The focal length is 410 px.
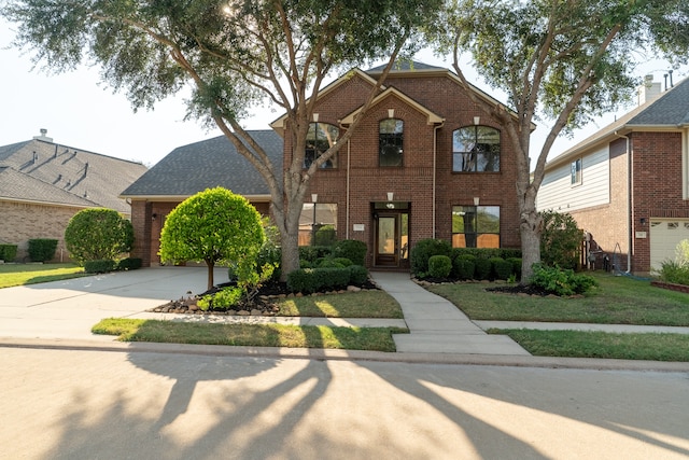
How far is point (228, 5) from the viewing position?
9.57 meters

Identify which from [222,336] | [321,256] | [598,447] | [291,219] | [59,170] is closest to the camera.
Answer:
[598,447]

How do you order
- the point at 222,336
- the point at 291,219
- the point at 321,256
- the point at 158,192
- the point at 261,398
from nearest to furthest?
the point at 261,398
the point at 222,336
the point at 291,219
the point at 321,256
the point at 158,192

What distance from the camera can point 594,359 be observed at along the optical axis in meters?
5.41

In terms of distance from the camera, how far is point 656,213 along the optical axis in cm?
1445

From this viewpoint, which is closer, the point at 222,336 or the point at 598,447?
the point at 598,447

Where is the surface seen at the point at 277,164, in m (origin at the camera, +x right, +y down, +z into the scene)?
(-3.19, -3.11, 19.27)

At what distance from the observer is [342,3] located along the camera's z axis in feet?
30.3

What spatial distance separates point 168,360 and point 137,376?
69cm

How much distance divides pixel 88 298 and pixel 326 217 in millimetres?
8976

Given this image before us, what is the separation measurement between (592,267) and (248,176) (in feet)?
51.7

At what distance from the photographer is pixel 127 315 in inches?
310

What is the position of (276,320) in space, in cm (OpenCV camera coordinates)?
(-127, 168, 754)

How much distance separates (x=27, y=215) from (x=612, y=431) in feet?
82.9

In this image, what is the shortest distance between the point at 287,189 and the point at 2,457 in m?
8.61

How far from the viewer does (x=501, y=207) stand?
639 inches

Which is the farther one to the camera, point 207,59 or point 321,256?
point 321,256

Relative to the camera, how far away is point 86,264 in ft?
50.3

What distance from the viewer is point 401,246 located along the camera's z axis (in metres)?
17.0

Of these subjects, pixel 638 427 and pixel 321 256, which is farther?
pixel 321 256

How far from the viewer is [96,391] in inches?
162

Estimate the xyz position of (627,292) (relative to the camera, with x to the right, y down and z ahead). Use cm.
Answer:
(744, 164, 1071)

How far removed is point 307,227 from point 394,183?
4.00 meters
